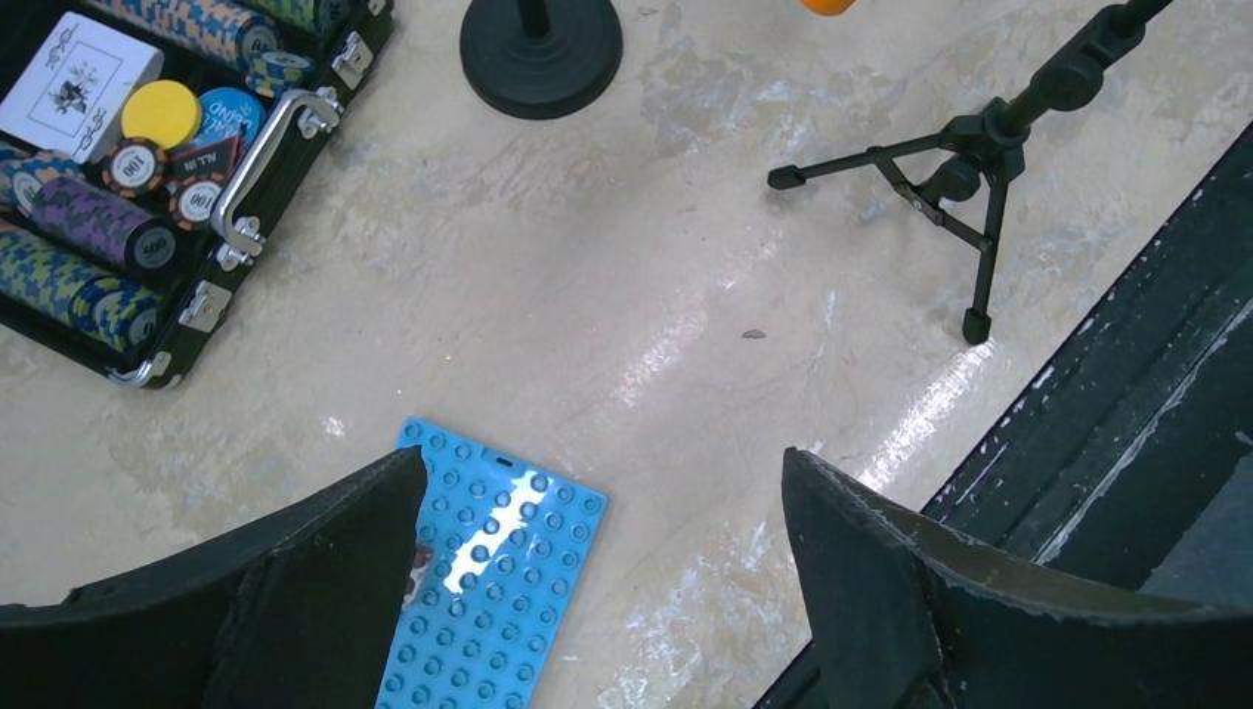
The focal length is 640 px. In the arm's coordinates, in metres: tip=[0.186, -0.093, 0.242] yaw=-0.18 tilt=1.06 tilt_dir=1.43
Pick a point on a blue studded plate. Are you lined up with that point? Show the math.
Blue studded plate: pixel (507, 517)
Where the gripper would land if lowered straight down: (641, 487)
Error right in the picture ≈ -0.075 m
Error up in the picture ≈ -0.018 m
Picture right, in the arm's axes = (cos(yaw), sin(yaw)) = (cos(-0.18), sin(-0.18)) = (0.984, -0.179)
Picture up, in the arm's axes = (-sin(yaw), cos(yaw)) = (0.179, 0.984)
Move = error right × picture right + error up × picture up = -0.075 × (0.984, -0.179) + (-0.018) × (0.179, 0.984) = (-0.077, -0.004) m
New position = tip + move = (0.186, -0.093) + (-0.077, -0.004) = (0.109, -0.097) m
Distance to move = √((-0.077)² + (-0.004)²) = 0.077 m
Lined up (within 0.02 m)? 0.077 ≥ 0.02, so no
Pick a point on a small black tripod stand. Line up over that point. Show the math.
Small black tripod stand: pixel (984, 136)
Where the gripper would land if lowered straight down: (641, 487)
Error right in the picture ≈ 0.168 m
Error up in the picture ≈ 0.163 m
Picture right, in the arm's axes = (cos(yaw), sin(yaw)) = (cos(-0.18), sin(-0.18)) = (0.984, -0.179)
Picture up, in the arm's axes = (-sin(yaw), cos(yaw)) = (0.179, 0.984)
Move = error right × picture right + error up × picture up = 0.168 × (0.984, -0.179) + 0.163 × (0.179, 0.984) = (0.194, 0.130) m
New position = tip + move = (0.186, -0.093) + (0.194, 0.130) = (0.380, 0.037) m
Distance to move = √(0.194² + 0.130²) = 0.234 m
Already lined up (within 0.02 m)? 0.234 ≥ 0.02, so no
